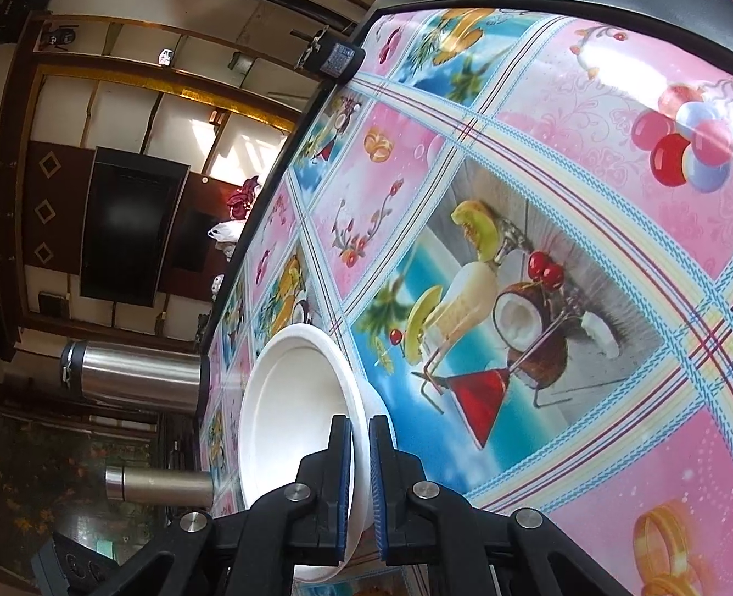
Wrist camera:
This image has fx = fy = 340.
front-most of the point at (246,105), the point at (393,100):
The point at (393,100).
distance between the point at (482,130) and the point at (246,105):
83.5 in.
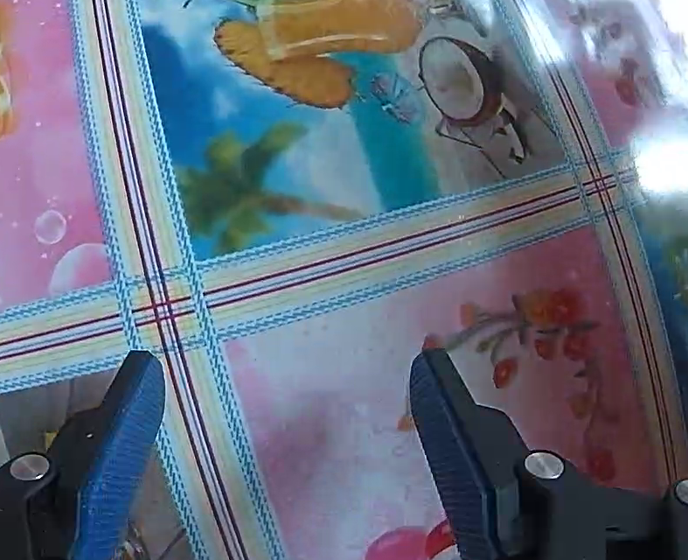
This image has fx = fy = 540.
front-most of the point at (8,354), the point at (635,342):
The point at (8,354).
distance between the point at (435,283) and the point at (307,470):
2.5 in.
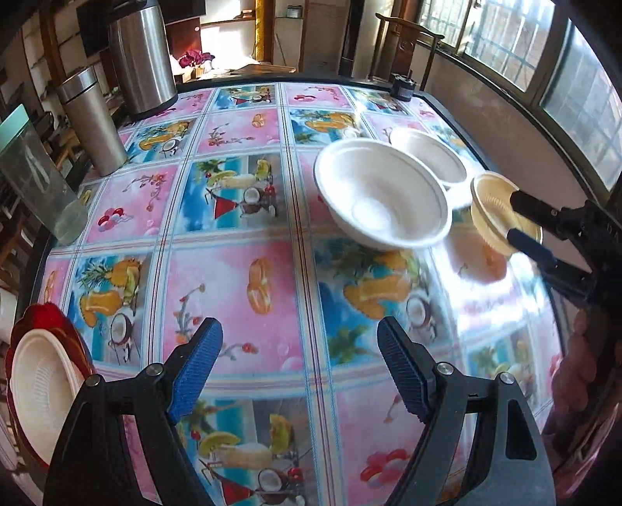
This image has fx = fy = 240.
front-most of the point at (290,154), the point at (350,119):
The point at (290,154).
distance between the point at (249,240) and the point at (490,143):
56.1 in.
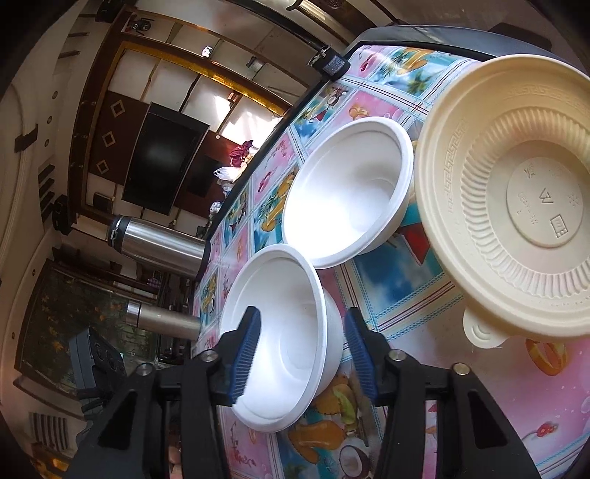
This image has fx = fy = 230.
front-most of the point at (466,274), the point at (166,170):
The point at (466,274).
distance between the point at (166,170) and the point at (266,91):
51.6 in.
